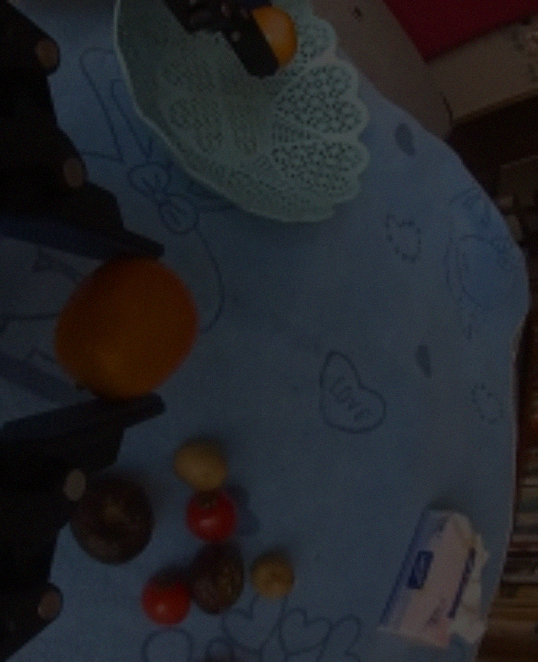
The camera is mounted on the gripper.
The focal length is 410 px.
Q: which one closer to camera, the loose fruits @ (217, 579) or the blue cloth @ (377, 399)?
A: The loose fruits.
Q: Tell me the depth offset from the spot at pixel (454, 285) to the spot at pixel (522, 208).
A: 209.4 centimeters.
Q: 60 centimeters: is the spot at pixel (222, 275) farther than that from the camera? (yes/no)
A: No.
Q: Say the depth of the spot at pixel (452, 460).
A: 40.5 centimeters.
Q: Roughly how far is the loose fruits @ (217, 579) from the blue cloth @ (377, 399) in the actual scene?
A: 20.1 centimeters.
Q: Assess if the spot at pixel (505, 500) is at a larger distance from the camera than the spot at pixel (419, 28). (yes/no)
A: No.
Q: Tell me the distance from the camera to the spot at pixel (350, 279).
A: 33.6 centimeters.
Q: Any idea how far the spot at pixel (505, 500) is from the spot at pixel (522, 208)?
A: 286.9 centimeters.
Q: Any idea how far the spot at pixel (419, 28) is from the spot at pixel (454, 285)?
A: 312.4 centimeters.
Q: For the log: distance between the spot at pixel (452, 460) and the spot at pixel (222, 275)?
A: 32.9 centimeters.
